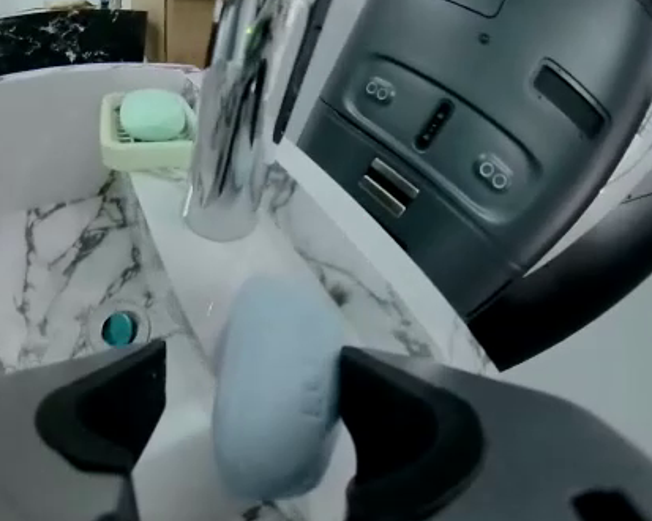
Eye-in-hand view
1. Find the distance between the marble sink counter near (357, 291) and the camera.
It's roughly 0.133 meters from the lens.
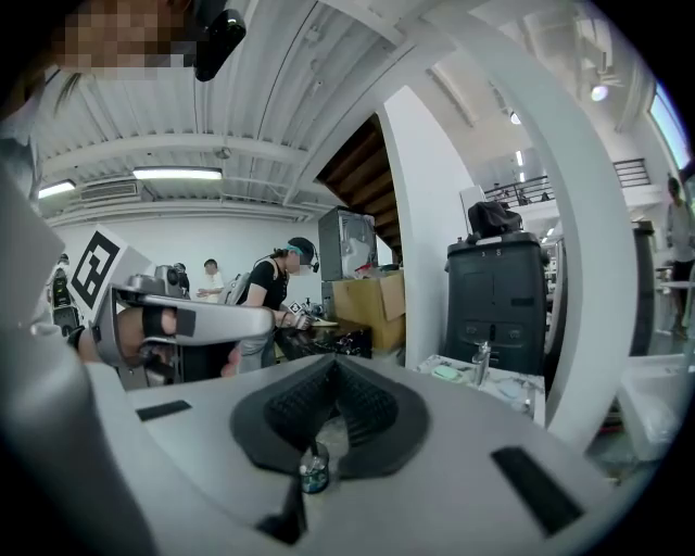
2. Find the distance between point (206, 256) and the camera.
It's roughly 2.332 meters from the lens.
